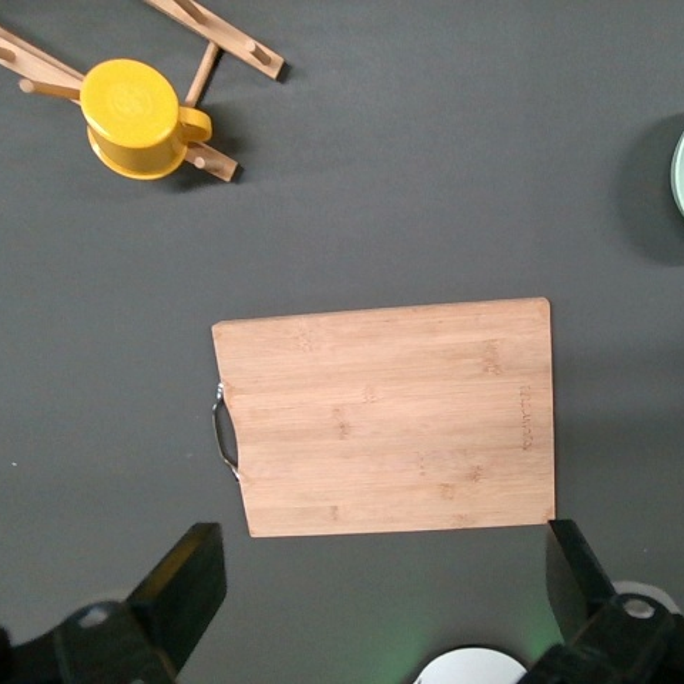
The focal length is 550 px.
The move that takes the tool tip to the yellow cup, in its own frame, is 8.1 inches to the left, 8.4 inches up and 10.5 inches forward.
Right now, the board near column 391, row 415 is 15.5 inches from the gripper tips.
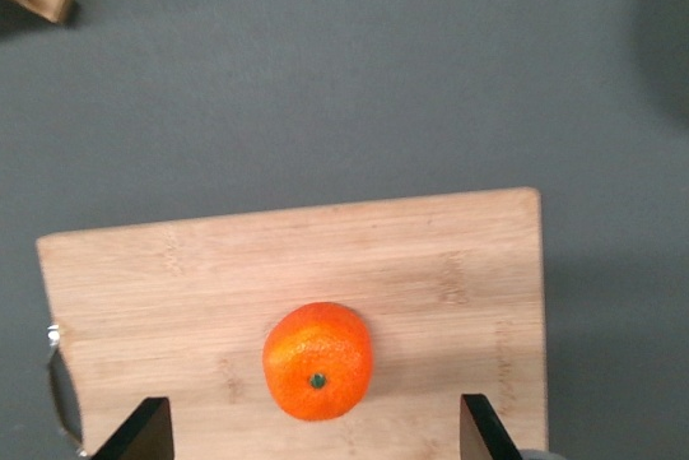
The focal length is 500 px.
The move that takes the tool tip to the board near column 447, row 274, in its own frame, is 2.9 inches to the right, 1.1 inches up and 6.3 inches forward.
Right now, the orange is 4.5 inches from the gripper tips.
